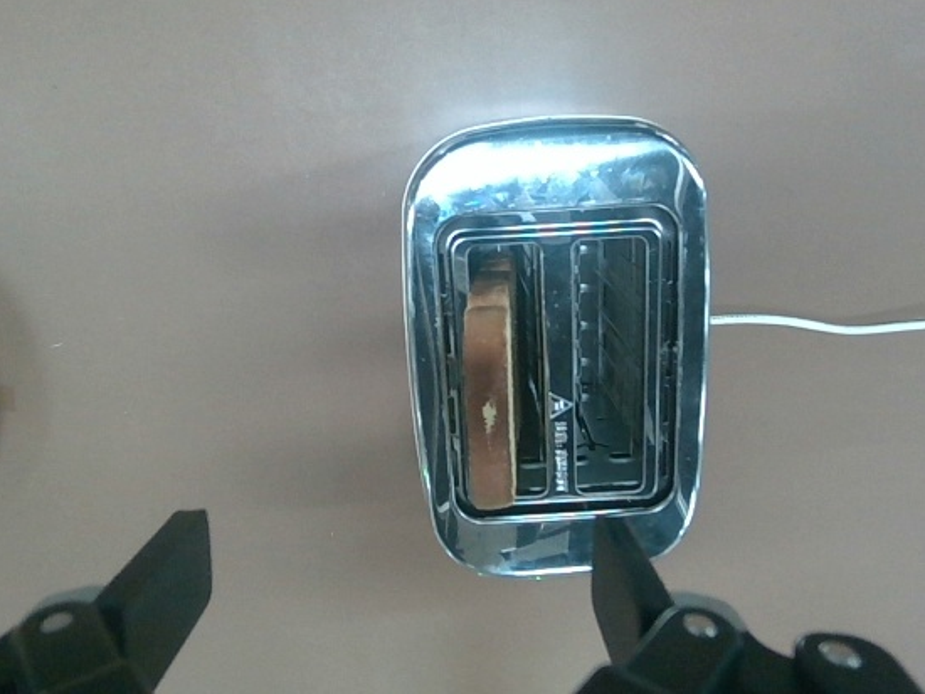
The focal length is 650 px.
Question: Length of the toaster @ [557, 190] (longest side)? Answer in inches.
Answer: 9.7 in.

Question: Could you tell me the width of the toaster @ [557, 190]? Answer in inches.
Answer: 6.1 in.

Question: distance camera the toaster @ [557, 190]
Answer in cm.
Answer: 31.3 cm.

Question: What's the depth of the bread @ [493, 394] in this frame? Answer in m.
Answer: 0.289 m.

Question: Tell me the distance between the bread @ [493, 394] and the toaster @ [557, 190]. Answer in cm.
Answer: 10.2 cm.

